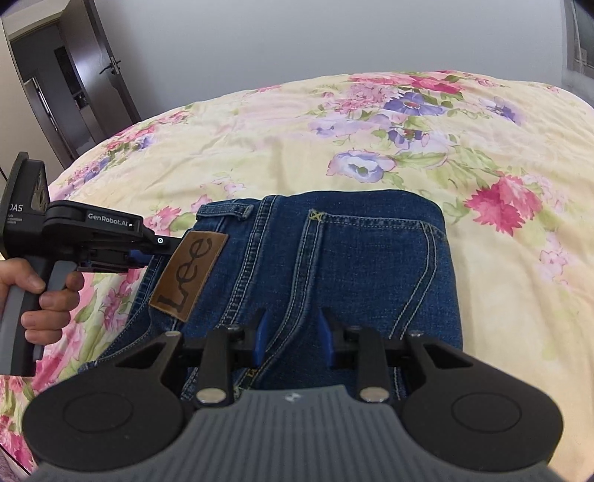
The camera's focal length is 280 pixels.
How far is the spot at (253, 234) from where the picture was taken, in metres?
Approx. 0.203 metres.
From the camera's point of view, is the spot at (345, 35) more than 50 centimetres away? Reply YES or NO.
YES.
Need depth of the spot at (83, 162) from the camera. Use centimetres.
Approx. 71.3 centimetres.
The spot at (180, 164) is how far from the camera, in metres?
Approx. 0.439 metres.
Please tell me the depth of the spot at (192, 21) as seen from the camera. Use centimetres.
Approx. 134.0 centimetres.
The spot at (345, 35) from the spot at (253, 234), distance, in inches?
Approx. 64.3 inches.
